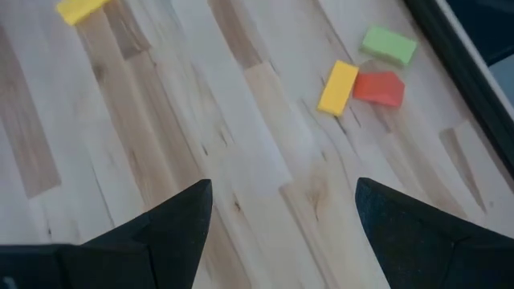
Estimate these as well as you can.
[INFO] lateral move to align with the yellow block at (x=339, y=87) (centimetres; positive means right): 8.3
[INFO] lateral correction for the red block at (x=378, y=88): right
[INFO] the green block at (x=389, y=46) from gripper fingertips (centimetres): 28.4
[INFO] camera range to the yellow block at (x=339, y=87) (centimetres): 30.6
[INFO] fingertip plane to the red block at (x=378, y=88) (centimetres): 21.0
